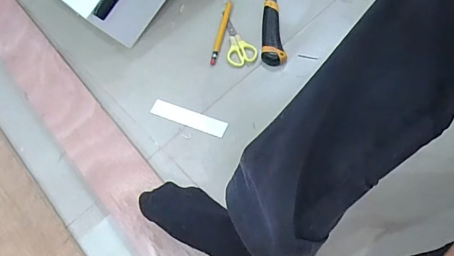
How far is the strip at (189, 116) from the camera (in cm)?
62.5
